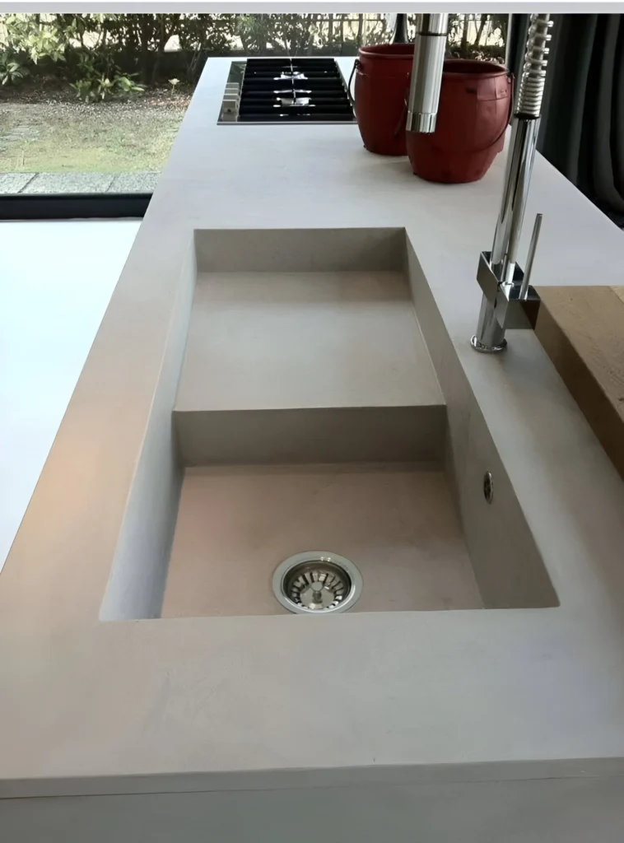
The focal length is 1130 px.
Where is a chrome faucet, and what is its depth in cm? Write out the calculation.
Pixel: (504, 254)
Opposite edges: (495, 351), (542, 14)
Apparent size = √((542 - 495)² + (351 - 14)²) = 340 px
Real size ≈ 42.6 cm
Depth = focal length × real size / apparent size = 1130 × 42.6 / 340 = 141.6 cm
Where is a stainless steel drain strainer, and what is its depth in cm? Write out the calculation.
Pixel: (317, 583)
Opposite edges: (273, 583), (360, 583)
Apparent size = 360 - 273 = 87 px
Real size ≈ 11.2 cm
Depth = focal length × real size / apparent size = 1130 × 11.2 / 87 = 145.5 cm
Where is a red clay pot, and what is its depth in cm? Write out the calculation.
Pixel: (464, 123)
Opposite edges: (436, 180), (494, 64)
Apparent size = √((494 - 436)² + (180 - 64)²) = 130 px
Real size ≈ 23.0 cm
Depth = focal length × real size / apparent size = 1130 × 23.0 / 130 = 199.9 cm
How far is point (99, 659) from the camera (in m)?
1.11
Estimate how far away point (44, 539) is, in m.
1.22
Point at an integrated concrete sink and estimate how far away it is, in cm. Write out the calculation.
Pixel: (321, 441)
Opposite edges: (216, 232), (409, 609)
Apparent size = √((409 - 216)² + (609 - 232)²) = 424 px
Real size ≈ 59.3 cm
Depth = focal length × real size / apparent size = 1130 × 59.3 / 424 = 158.0 cm
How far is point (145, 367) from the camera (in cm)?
148.3
